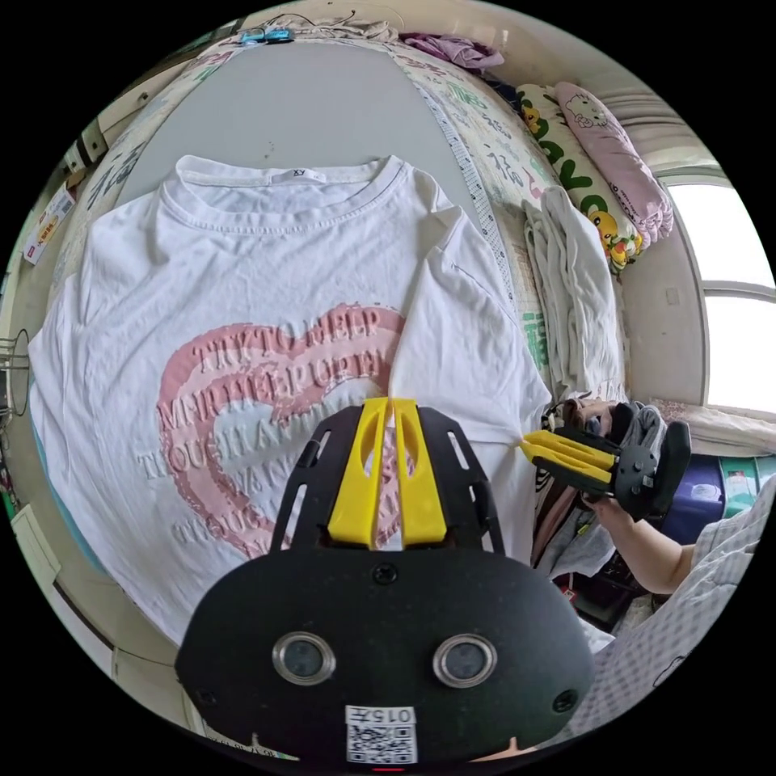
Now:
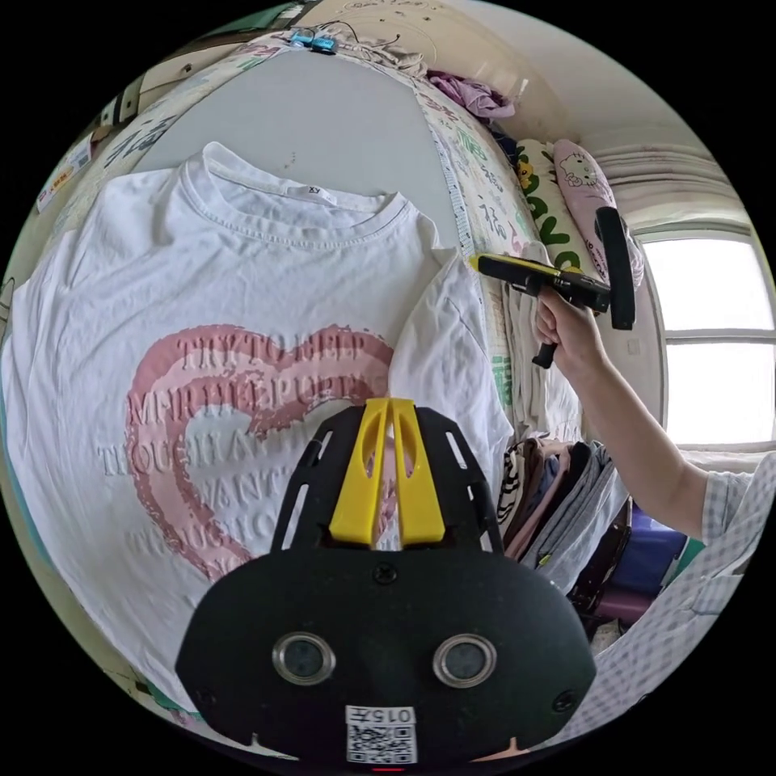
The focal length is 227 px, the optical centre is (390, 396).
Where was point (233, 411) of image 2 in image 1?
[254, 403]
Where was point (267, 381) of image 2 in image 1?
[283, 371]
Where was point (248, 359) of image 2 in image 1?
[261, 352]
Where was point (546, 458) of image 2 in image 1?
[587, 420]
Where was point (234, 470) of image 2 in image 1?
[262, 458]
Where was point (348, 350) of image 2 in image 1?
[360, 327]
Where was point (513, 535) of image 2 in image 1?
[551, 504]
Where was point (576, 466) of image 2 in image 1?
[618, 430]
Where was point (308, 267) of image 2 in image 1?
[306, 250]
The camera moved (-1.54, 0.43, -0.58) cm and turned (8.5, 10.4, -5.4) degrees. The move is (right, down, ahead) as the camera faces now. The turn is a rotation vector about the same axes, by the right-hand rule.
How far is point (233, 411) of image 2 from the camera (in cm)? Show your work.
Same point in image 1: (254, 403)
Lens distortion: too large to triangulate
Depth by eye ≈ 11.4 cm
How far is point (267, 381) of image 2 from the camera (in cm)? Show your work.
Same point in image 1: (283, 371)
Lens distortion: too large to triangulate
Depth by eye ≈ 12.7 cm
